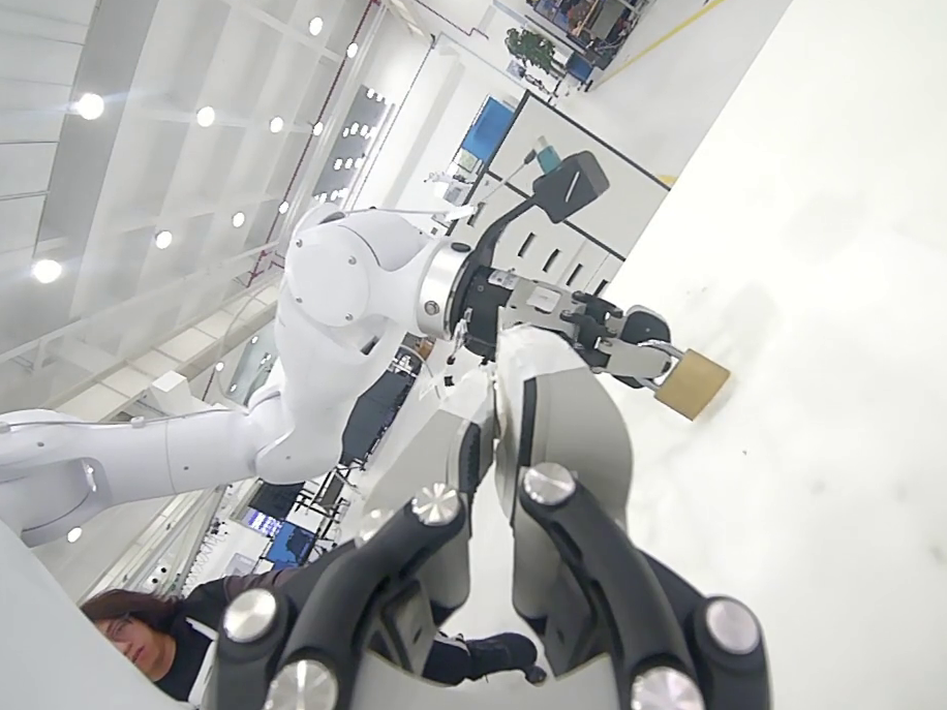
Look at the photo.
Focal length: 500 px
The real-world width of the padlock is close to 3 centimetres.
Along the camera's viewing axis, the padlock is 35 centimetres out.
